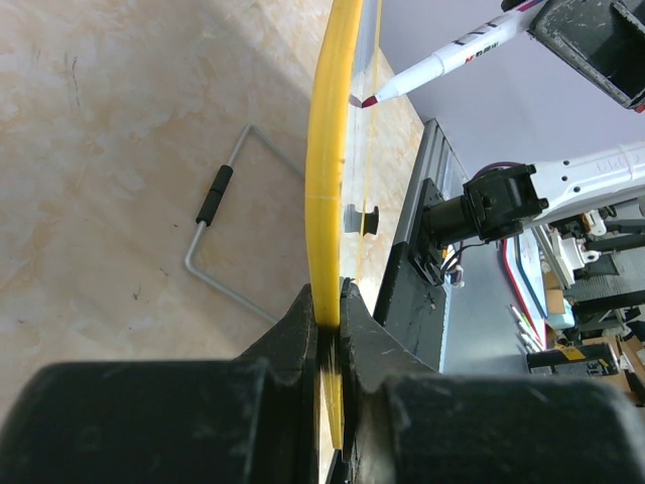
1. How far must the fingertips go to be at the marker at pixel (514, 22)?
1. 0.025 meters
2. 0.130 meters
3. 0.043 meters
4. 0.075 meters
2
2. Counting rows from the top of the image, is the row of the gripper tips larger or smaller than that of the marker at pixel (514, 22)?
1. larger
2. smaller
1
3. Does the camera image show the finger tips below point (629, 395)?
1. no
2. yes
1
